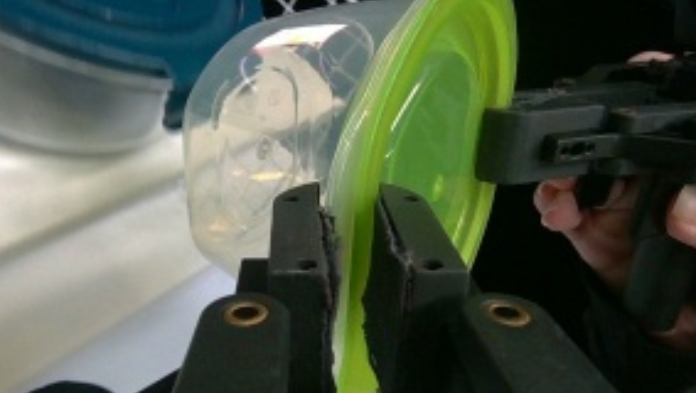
[request] distance from camera to the thin green lip at pixel x=352, y=276? Round it.
[reply] 11 cm
[request] Would you say point x=515, y=345 sits under 16 cm away from the camera?
[reply] yes
[request] Tell me the distance from the viewpoint to point x=480, y=364. Round it.
[reply] 7 cm
